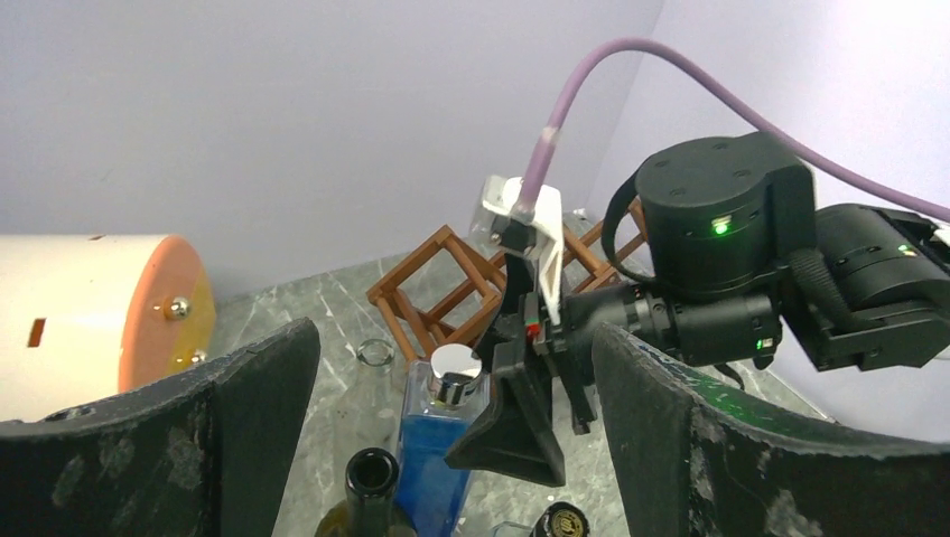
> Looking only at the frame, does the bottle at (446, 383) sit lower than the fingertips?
Yes
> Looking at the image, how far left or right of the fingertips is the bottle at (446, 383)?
Left 0.011m
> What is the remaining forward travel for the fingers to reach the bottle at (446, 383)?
About 0.055m
